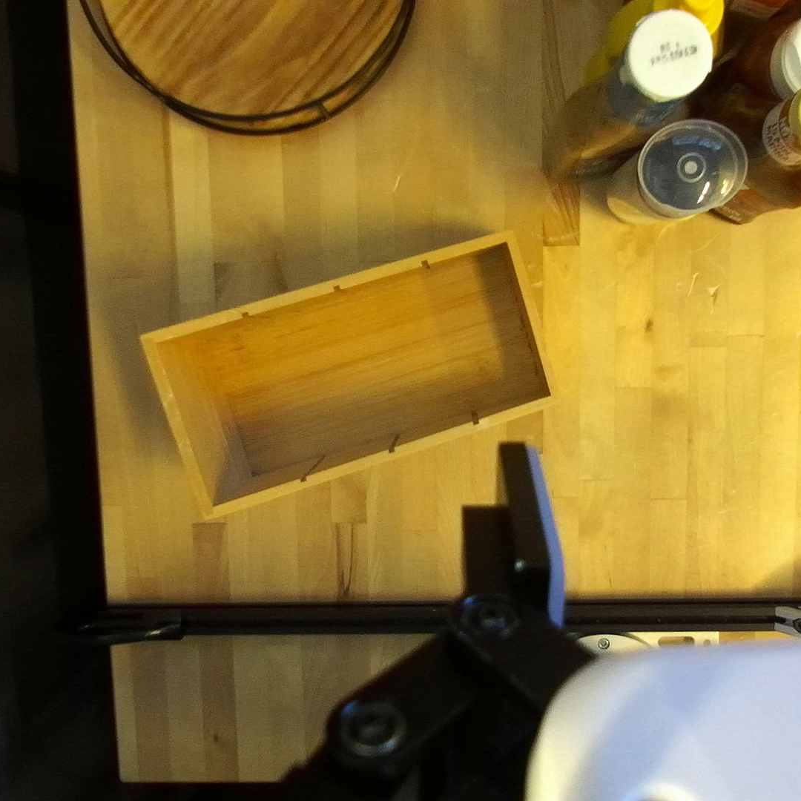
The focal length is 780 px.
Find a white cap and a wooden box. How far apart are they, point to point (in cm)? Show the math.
White cap: pixel (670, 43), depth ≈ 37.5 cm
Wooden box: pixel (349, 371), depth ≈ 60.2 cm
Difference across the image ≈ 23.0 cm
Depth difference = 60.2 − 37.5 = 22.7 cm
Total distance = √(difference across the image² + depth difference²) = √(23.0² + 22.7²) = 32.3 cm
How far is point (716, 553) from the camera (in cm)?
61.9
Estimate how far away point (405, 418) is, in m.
0.606
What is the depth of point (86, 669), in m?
0.836
